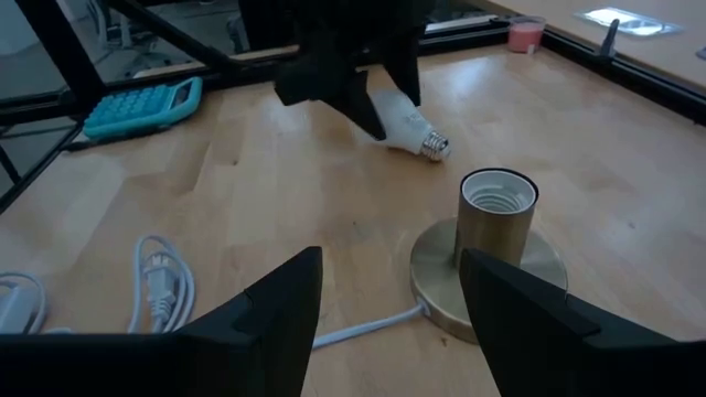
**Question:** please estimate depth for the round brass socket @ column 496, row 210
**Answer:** The round brass socket @ column 496, row 210 sits about 8.3 inches away.

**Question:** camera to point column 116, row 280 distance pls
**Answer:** 11.1 inches, roughly.

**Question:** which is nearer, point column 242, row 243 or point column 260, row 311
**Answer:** Point column 260, row 311 is closer.

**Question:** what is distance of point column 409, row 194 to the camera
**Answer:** Roughly 12.8 inches.

